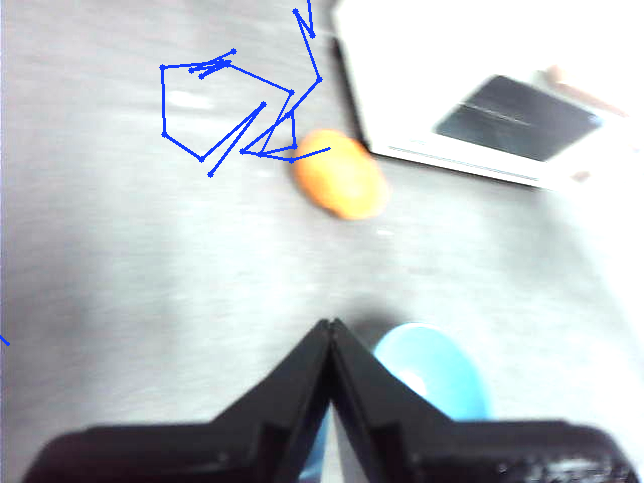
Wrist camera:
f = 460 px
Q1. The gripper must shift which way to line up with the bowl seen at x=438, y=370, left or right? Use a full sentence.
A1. For alignment with the bowl seen at x=438, y=370, the direction of travel is right.

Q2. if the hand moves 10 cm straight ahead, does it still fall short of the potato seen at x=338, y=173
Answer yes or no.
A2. Yes

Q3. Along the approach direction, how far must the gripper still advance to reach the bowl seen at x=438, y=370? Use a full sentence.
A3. Along the tool axis, the bowl seen at x=438, y=370 sits beyond the tool tip by 22.6 cm.

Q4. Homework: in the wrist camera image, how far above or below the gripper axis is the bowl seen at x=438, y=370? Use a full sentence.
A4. Measured in the wrist cam image, the bowl seen at x=438, y=370's vertical distance from the end effector's aim line is 17.1 cm down.

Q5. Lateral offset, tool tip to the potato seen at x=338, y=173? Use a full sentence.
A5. Relative to the jaws, the side-to-side position of the potato seen at x=338, y=173 is 0.7 cm to the right.

